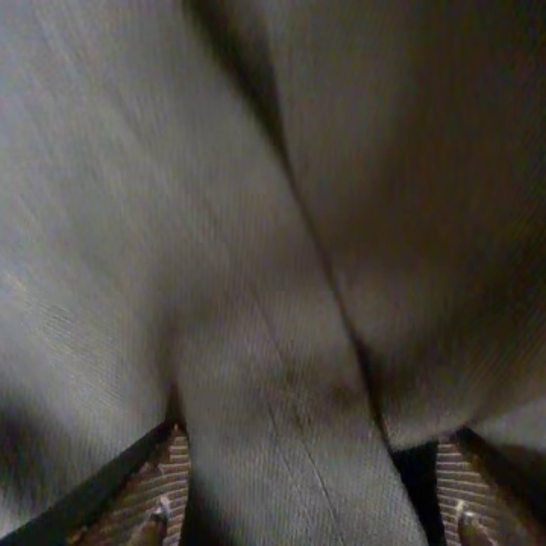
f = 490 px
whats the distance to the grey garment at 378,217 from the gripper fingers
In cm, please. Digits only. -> 4.7
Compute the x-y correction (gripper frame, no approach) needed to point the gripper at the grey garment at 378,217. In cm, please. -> 1.1 to the right, 4.5 up
